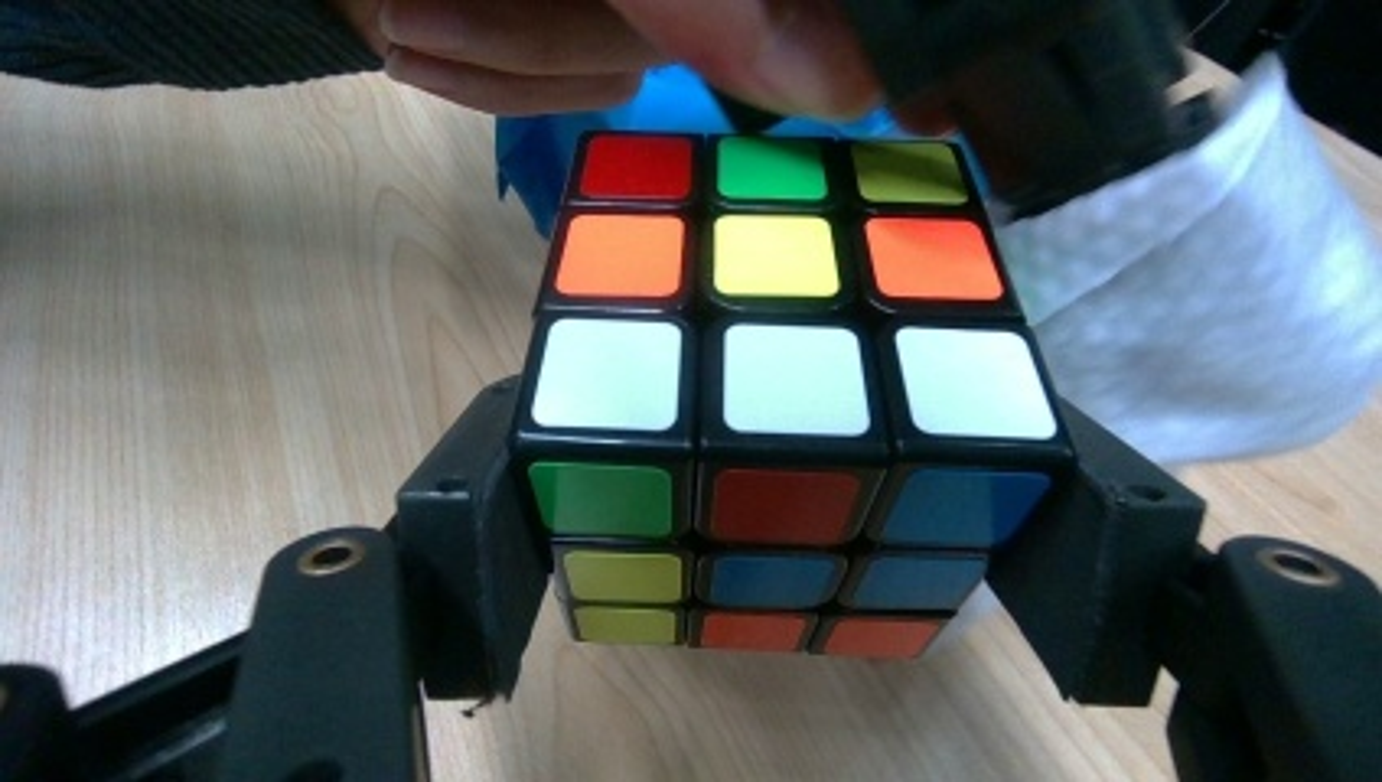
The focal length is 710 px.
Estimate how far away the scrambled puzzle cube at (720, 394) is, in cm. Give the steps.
True span ≈ 5.4 cm
Edge pixels: (524, 389), (1055, 403)
Span in pixels = sqrt((1055 - 524)^2 + (403 - 389)^2) = 531 px
Depth = focal length * true span / span in pixels = 710 * 5.4 / 531 = 7.2 cm
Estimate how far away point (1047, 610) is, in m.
0.08
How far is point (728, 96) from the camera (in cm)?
8.6
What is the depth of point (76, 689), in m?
0.14
